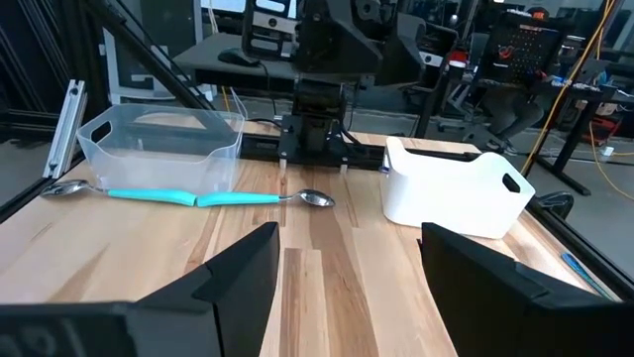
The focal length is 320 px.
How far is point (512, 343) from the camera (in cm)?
6.2
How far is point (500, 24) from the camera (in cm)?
185.9
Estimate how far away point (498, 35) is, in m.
1.881
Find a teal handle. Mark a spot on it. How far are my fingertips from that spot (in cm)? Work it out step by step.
Where the fingertips would meet: at (354, 232), depth: about 10.9 cm
Teal handle: at (223, 198), depth: about 43.4 cm
Ahead = object depth - fingertip depth = 43.4 - 10.9 = 32.5 cm
Right of the fingertips: about -14.6 cm
Down from the fingertips: about 1.0 cm
Total distance = sqrt(ahead^2 + right^2 + down^2) = sqrt(32.5^2 + (-14.6)^2 + 1.0^2) = 35.6 cm
